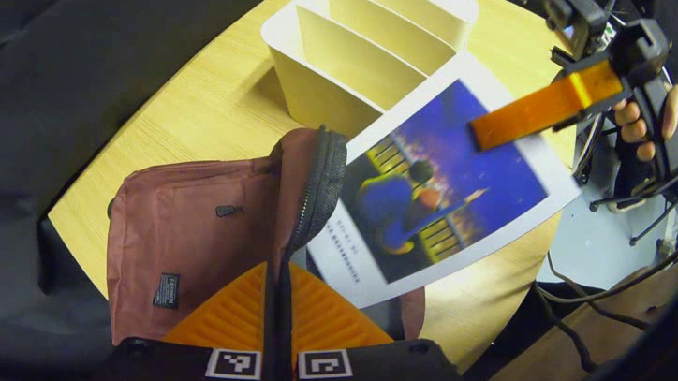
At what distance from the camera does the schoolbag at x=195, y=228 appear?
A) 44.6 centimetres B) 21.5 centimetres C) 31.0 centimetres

C) 31.0 centimetres

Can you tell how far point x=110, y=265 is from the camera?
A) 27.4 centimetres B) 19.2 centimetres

A) 27.4 centimetres

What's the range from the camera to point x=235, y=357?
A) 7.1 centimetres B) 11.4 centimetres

A) 7.1 centimetres

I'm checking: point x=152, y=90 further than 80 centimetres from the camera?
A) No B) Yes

A) No

